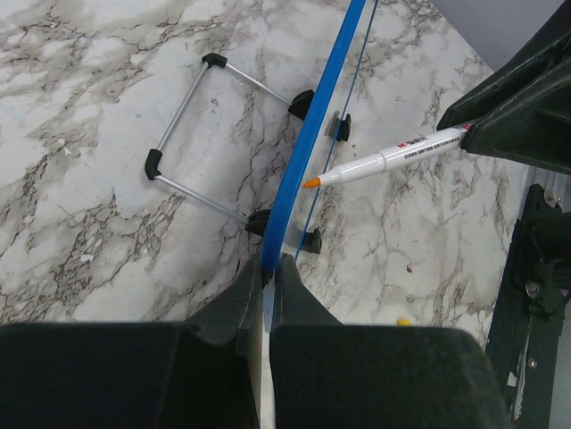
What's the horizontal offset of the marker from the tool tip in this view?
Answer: Right by 60 mm.
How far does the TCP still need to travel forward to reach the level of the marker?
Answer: 35 mm.
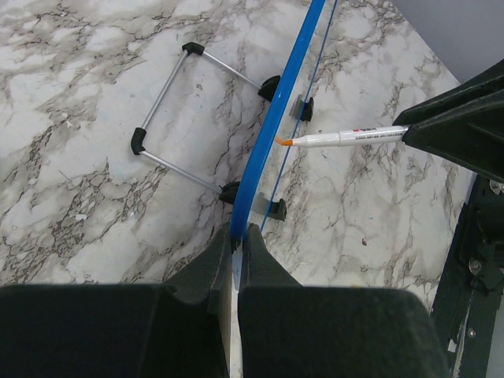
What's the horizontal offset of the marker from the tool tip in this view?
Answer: Right by 70 mm.
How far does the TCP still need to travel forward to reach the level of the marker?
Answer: 65 mm.
